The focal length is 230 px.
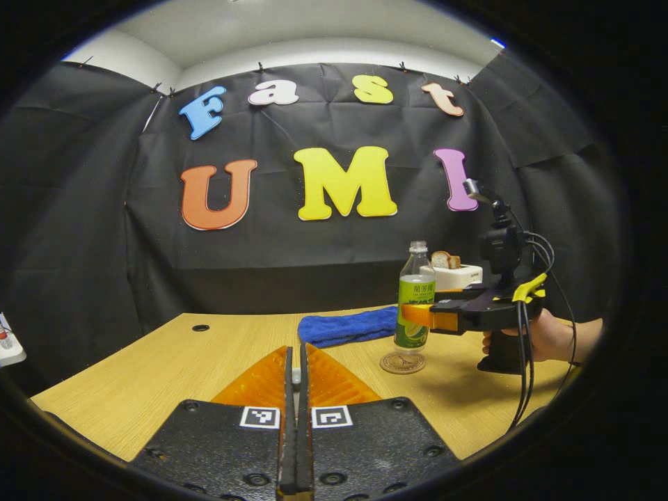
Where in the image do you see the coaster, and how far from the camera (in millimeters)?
(403, 362), 346 millimeters

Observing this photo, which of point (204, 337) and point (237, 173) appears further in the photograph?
point (237, 173)

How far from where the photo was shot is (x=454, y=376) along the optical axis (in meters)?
0.275

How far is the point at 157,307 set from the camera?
2.061ft

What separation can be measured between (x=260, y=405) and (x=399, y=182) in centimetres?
76.9

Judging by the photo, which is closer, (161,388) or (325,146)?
(161,388)

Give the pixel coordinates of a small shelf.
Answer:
[10,353]

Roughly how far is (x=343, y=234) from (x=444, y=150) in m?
0.558

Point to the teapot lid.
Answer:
(295, 376)

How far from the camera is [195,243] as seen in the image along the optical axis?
25.39 inches

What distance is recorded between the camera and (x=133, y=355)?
27.3 cm

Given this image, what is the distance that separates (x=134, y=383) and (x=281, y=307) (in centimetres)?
51.5

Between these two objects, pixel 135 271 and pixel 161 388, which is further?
pixel 135 271

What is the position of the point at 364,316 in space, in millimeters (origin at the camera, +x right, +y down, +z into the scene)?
(83, 192, 553)

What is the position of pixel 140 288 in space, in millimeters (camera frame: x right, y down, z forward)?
(-732, 165, 600)

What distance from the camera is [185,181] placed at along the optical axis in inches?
25.54

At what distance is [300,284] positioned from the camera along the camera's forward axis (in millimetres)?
678

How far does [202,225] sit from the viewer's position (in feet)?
2.142

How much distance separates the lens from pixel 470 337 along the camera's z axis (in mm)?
405

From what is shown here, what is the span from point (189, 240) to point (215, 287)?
20.9cm
